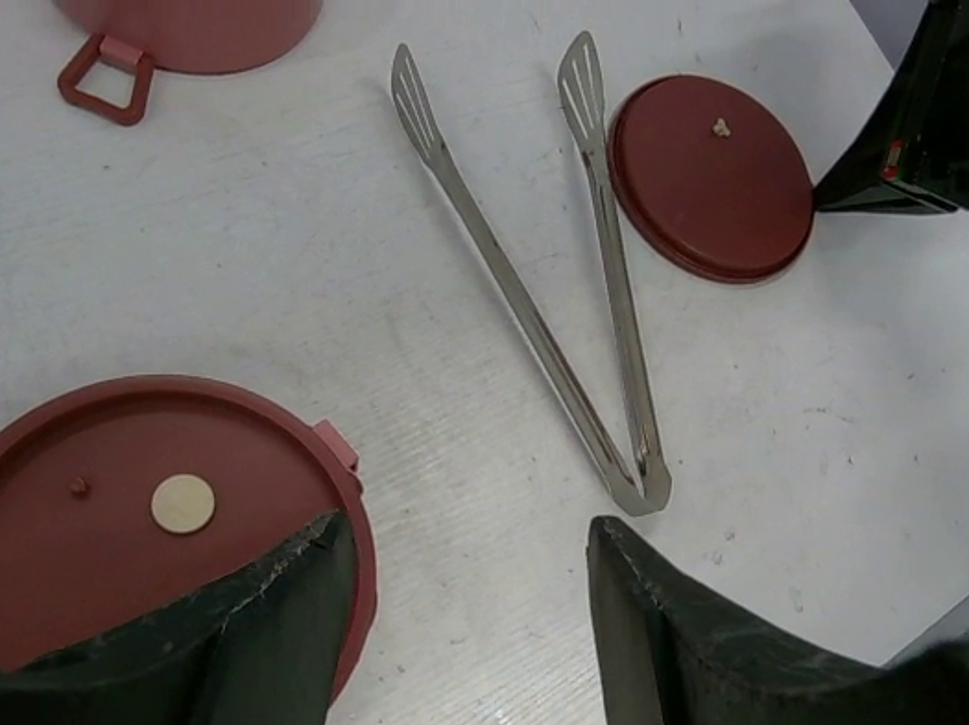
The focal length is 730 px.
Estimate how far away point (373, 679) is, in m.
0.322
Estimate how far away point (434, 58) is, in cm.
41.3
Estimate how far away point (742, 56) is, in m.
0.488
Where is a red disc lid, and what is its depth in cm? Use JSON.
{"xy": [711, 174], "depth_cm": 43.8}
